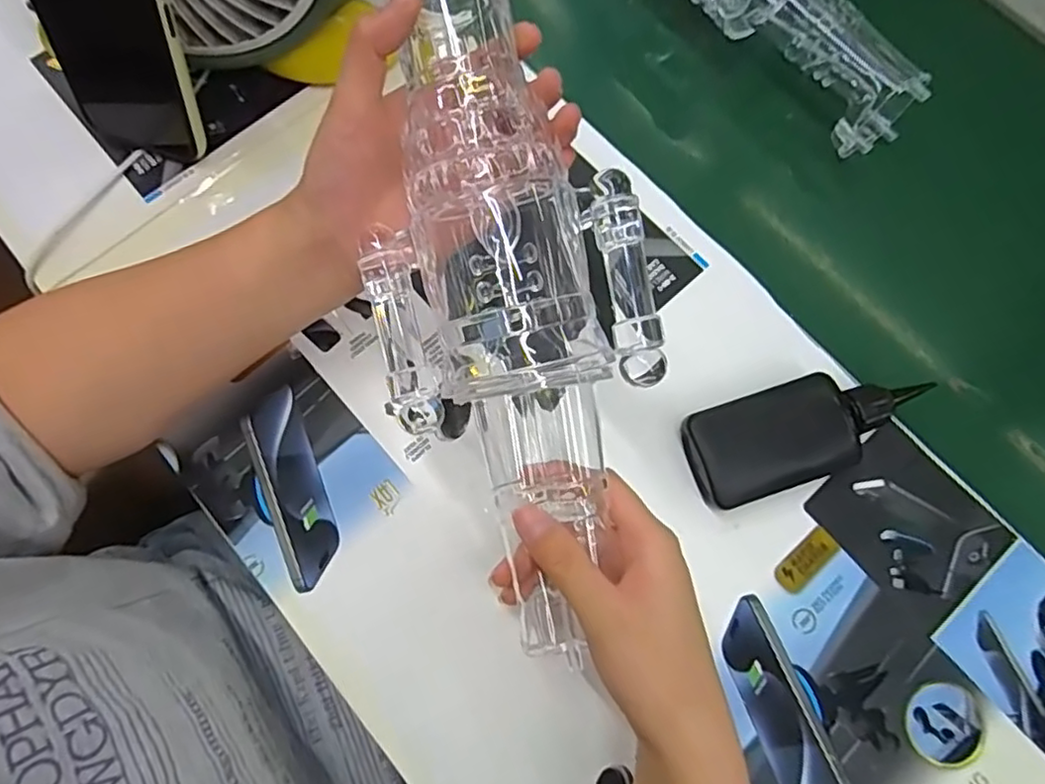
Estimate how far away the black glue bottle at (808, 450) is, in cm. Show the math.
Opposite edges: (689, 466), (935, 384)
Physical size ≈ 14.9 cm
Size in the image = sqrt((935 - 689)^2 + (466 - 384)^2) = 259 px
Focal length ≈ 630 px
Distance = focal length * physical size / size in the image = 630 * 14.9 / 259 = 36.2 cm
